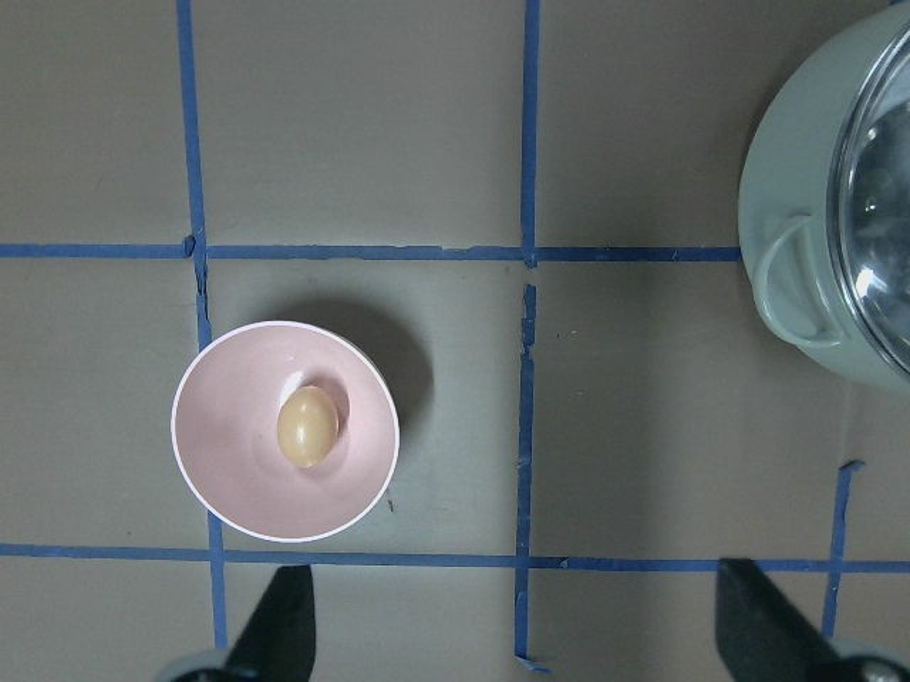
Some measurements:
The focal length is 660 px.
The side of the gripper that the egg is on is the left.
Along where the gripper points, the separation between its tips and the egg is 11.6 inches.
